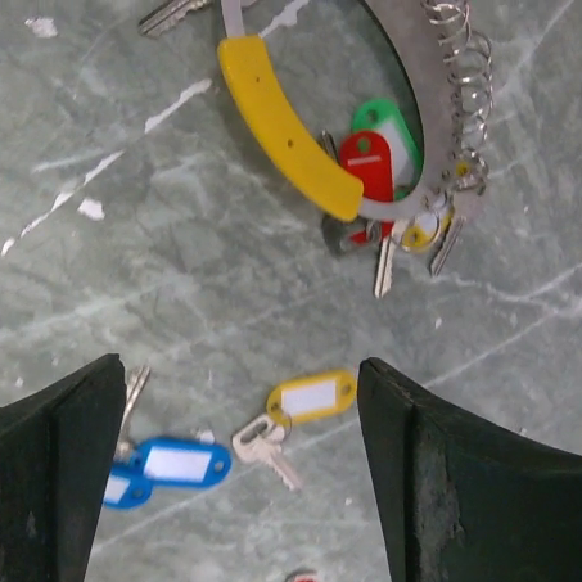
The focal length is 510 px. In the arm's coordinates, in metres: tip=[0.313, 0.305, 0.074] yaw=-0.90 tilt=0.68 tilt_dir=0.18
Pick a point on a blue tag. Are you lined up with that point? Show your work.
Blue tag: pixel (180, 463)
Going straight down, the gripper lands at: (195, 302)
Offset right in the image ≈ -0.009 m
Offset up in the image ≈ -0.073 m
Image right, in the arm's axes = (cos(yaw), sin(yaw)) = (cos(-0.90), sin(-0.90)) = (0.622, -0.783)
Image up, in the arm's axes = (-sin(yaw), cos(yaw)) = (0.783, 0.622)
Move = offset right × image right + offset up × image up = -0.009 × (0.622, -0.783) + (-0.073) × (0.783, 0.622) = (-0.063, -0.038) m
Target = tip + move = (0.313, 0.305) + (-0.063, -0.038) = (0.250, 0.267) m
Distance to move = √((-0.063)² + (-0.038)²) = 0.074 m
Lined up (within 0.02 m)? 0.074 ≥ 0.02, so no
